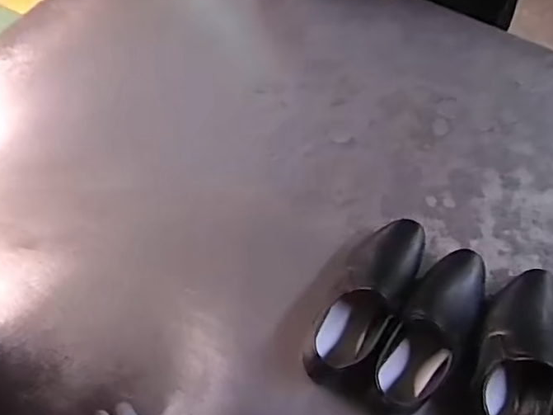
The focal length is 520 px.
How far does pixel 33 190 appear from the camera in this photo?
0.81m

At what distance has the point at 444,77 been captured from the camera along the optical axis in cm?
112.9

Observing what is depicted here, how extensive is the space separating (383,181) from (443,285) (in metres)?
0.22

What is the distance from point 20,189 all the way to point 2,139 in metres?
0.11

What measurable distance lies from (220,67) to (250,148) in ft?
0.76

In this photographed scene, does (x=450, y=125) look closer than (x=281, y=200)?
No

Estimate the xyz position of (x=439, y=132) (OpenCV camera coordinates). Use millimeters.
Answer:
(288, -130, 987)

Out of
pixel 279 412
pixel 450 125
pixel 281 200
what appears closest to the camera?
pixel 279 412

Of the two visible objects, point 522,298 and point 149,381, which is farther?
point 522,298

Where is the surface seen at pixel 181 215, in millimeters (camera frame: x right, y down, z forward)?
(-154, 15, 830)

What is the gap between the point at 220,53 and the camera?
3.680 feet

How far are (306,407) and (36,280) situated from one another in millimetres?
430

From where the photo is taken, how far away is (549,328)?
75.6cm

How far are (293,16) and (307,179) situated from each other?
0.46 meters

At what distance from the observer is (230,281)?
30.82 inches

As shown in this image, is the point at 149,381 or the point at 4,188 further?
the point at 4,188

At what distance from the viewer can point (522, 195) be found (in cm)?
94.4

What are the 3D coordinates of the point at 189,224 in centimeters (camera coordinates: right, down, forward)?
(-13.9, 2.9, 82.3)

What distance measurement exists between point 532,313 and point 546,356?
0.220 ft

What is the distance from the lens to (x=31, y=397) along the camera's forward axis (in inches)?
25.46

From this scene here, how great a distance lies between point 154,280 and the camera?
0.77 meters

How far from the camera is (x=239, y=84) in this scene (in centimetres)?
103.0

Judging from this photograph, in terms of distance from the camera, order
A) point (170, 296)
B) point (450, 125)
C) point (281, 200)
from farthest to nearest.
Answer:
point (450, 125)
point (281, 200)
point (170, 296)
